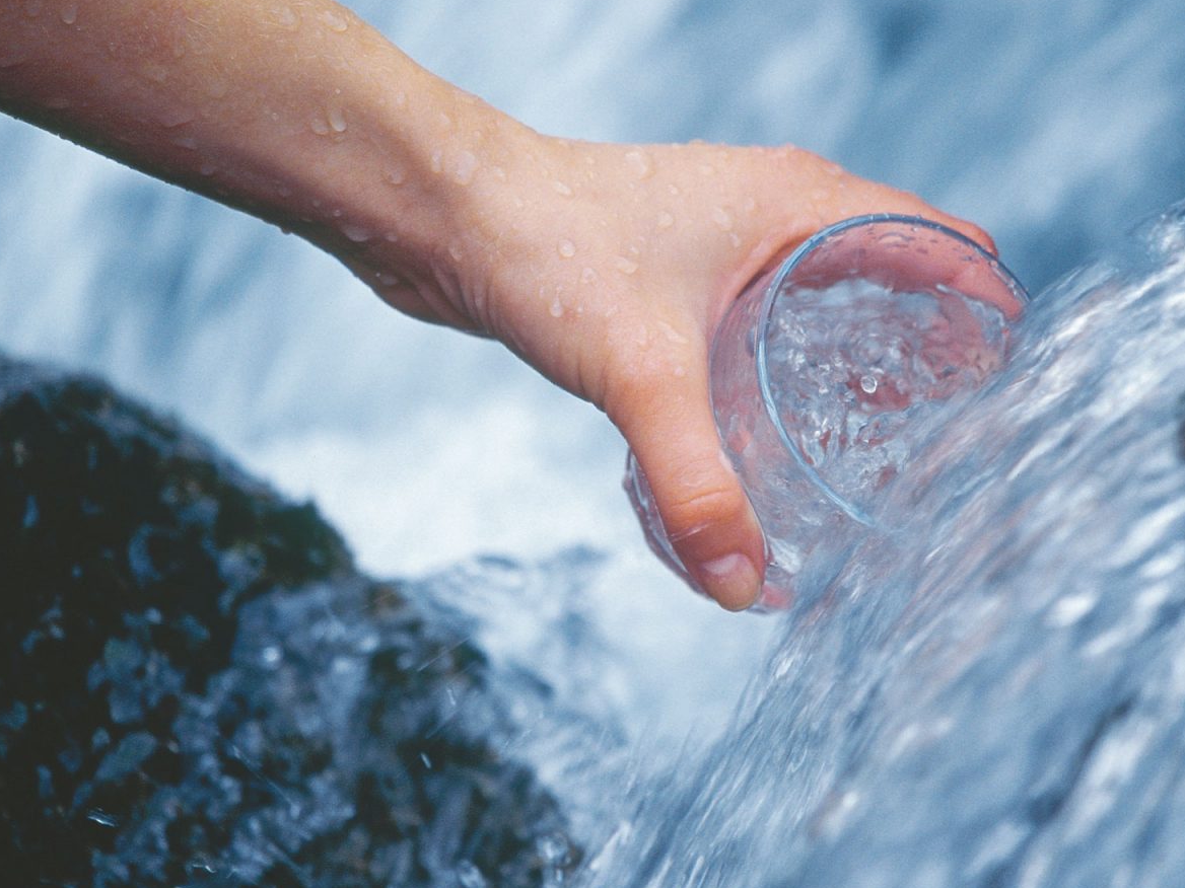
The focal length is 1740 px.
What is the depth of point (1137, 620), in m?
0.287
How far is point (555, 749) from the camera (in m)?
0.500
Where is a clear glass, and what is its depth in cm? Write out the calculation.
Pixel: (842, 374)
Endpoints: (686, 579), (956, 232)
Size in the image = sqrt((956 - 686)**2 + (579 - 232)**2) = 440 px
Real size ~ 9.8 cm
Distance = focal length * real size / size in the image = 1740 * 9.8 / 440 = 38.8 cm
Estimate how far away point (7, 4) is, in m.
0.364
